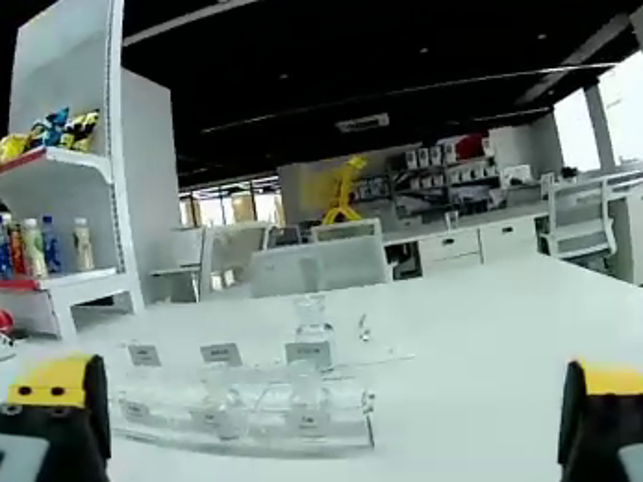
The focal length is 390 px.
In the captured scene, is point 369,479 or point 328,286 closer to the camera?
point 369,479

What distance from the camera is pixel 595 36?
3.61 metres

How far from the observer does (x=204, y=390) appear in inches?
16.85

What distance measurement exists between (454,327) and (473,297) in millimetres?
197

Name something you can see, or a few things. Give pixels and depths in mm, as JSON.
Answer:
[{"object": "rack", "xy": [249, 410], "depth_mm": 405}]

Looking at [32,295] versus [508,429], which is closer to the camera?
[508,429]

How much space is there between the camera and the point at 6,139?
103.3cm

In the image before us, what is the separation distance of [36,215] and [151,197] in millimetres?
2117

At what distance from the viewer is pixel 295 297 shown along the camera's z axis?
1249mm

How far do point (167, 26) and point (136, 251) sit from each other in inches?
75.22

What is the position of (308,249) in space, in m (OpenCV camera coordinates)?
(-0.044, 0.029, 1.342)

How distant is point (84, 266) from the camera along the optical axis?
114.7 centimetres

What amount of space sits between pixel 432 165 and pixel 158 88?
3.72 metres

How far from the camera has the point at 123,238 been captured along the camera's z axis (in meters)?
1.21

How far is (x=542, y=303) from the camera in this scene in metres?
0.69

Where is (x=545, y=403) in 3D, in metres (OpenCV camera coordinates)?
(0.242, 0.191, 0.358)

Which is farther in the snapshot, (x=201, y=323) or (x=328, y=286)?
(x=328, y=286)

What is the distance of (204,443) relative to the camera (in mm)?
409
